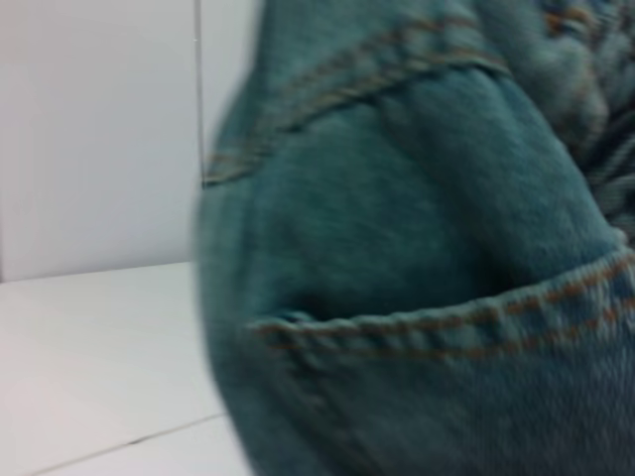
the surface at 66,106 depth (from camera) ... 94.6 cm
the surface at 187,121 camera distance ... 109.6 cm
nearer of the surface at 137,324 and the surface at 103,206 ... The surface at 137,324
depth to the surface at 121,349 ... 61.4 cm
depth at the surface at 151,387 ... 51.5 cm
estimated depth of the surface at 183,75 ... 107.6 cm
